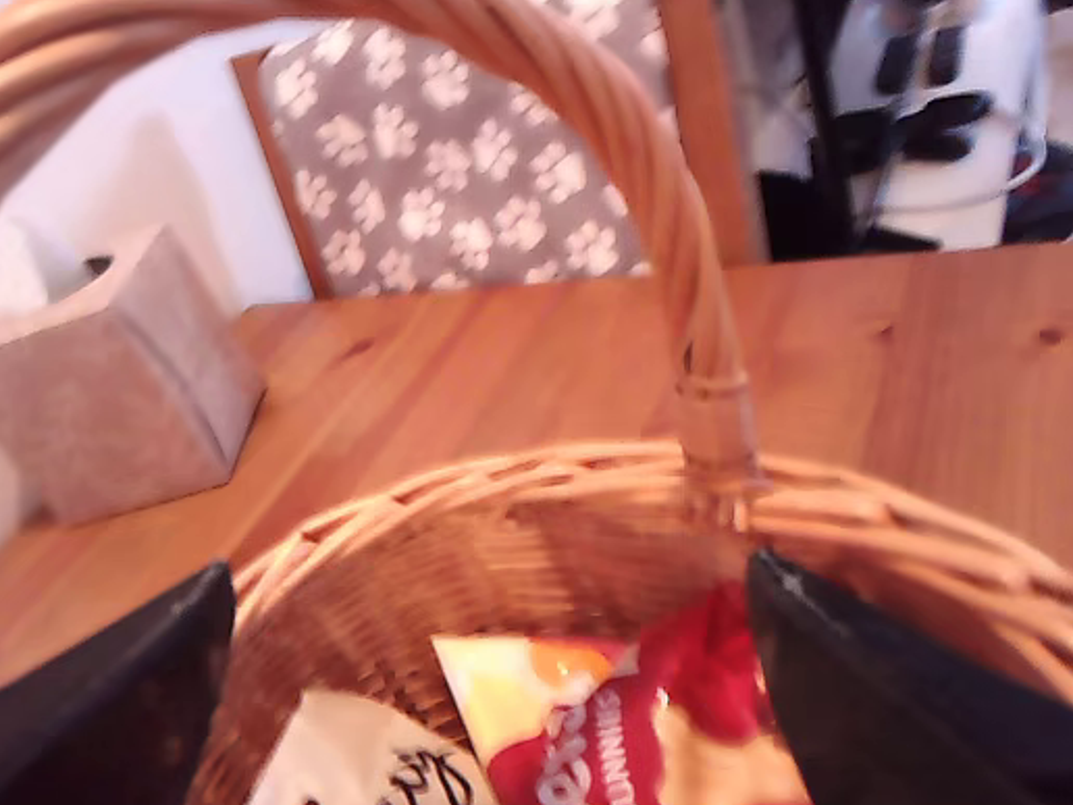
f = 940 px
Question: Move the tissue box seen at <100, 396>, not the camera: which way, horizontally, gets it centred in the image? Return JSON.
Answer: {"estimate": "right"}

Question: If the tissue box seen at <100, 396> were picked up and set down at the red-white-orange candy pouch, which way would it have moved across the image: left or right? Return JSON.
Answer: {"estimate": "right"}

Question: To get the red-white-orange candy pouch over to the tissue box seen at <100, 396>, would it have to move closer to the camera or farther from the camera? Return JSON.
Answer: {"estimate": "farther"}

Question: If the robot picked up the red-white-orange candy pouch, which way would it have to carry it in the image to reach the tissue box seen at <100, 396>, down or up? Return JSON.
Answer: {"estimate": "up"}

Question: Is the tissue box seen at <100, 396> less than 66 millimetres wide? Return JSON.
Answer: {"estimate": false}

